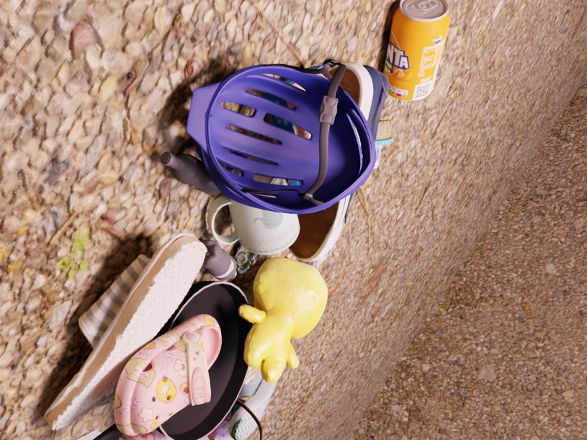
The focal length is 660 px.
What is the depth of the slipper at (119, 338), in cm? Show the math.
Edge pixels: (194, 235), (45, 418)
Real size across the view ≈ 26.2 cm
Size in pixels = √((194 - 45)² + (418 - 235)²) = 236 px
Distance = focal length · real size / size in pixels = 660 · 26.2 / 236 = 73.3 cm
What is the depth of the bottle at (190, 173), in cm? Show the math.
Edge pixels: (161, 162), (219, 190)
Real size across the view ≈ 6.9 cm
Size in pixels = √((219 - 161)² + (190 - 162)²) = 64 px
Distance = focal length · real size / size in pixels = 660 · 6.9 / 64 = 71.2 cm
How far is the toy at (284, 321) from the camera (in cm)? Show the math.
Edge pixels: (316, 269), (264, 379)
Real size across the view ≈ 17.7 cm
Size in pixels = √((316 - 264)² + (379 - 269)²) = 122 px
Distance = focal length · real size / size in pixels = 660 · 17.7 / 122 = 95.8 cm
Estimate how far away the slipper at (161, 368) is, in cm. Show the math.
Edge pixels: (113, 404), (220, 348)
Real size across the view ≈ 14.2 cm
Size in pixels = √((220 - 113)² + (404 - 348)²) = 121 px
Distance = focal length · real size / size in pixels = 660 · 14.2 / 121 = 77.5 cm
